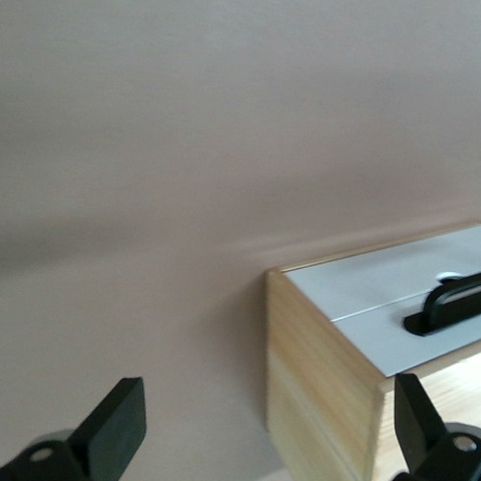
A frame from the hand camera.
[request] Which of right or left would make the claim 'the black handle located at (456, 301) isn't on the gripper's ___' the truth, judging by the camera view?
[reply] Left.
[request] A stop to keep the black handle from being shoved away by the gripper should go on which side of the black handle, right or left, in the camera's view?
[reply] Right.
